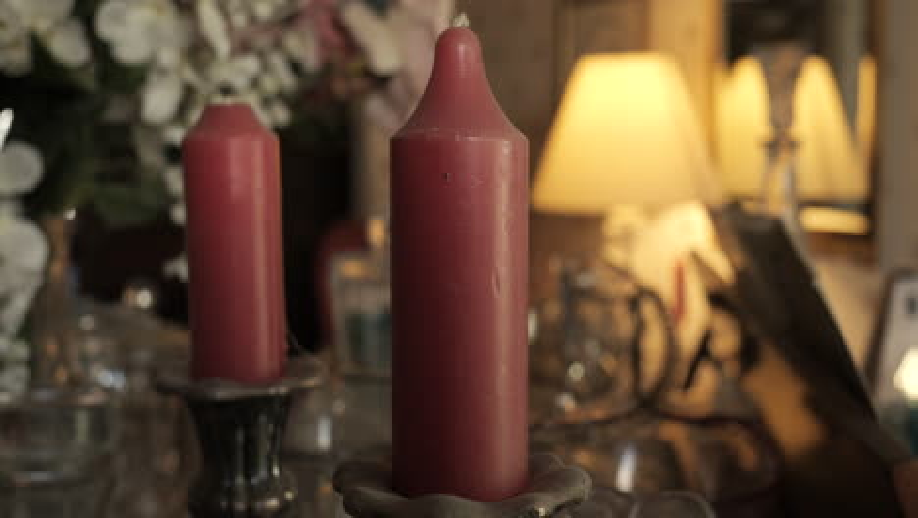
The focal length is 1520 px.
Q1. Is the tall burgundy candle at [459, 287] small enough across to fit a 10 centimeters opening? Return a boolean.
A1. True

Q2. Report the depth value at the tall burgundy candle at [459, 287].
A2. About 54 centimeters.

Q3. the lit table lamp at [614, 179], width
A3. About 23 centimeters.

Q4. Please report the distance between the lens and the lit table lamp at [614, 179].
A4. About 194 centimeters.

